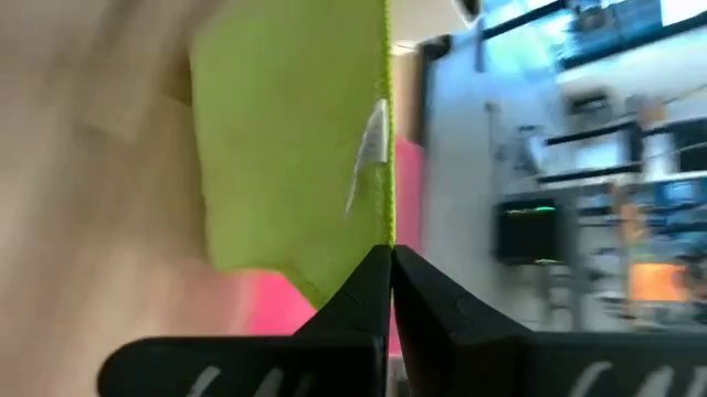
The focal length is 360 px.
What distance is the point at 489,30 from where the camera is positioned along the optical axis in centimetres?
342.0

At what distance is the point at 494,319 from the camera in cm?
6.2

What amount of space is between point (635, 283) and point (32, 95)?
12.249ft

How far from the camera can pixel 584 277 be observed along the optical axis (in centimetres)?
298.7

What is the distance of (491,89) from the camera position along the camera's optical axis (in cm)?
340.0

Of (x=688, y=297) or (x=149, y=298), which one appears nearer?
(x=149, y=298)

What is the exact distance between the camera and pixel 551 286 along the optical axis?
311.8 centimetres

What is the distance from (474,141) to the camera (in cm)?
298.4

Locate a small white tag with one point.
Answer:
(370, 149)

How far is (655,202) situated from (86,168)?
3.882 meters

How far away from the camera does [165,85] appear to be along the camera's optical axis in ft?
0.998

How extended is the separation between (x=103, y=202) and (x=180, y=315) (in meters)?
0.107

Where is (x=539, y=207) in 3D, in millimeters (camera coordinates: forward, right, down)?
(3054, 1585, 66)

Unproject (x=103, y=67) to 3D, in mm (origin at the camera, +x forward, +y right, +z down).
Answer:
(270, -192, -101)

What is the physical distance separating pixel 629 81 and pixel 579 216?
210.1 cm

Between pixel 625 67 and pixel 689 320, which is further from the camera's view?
pixel 625 67

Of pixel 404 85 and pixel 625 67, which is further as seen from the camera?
pixel 625 67

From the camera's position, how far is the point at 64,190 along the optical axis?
0.798 feet
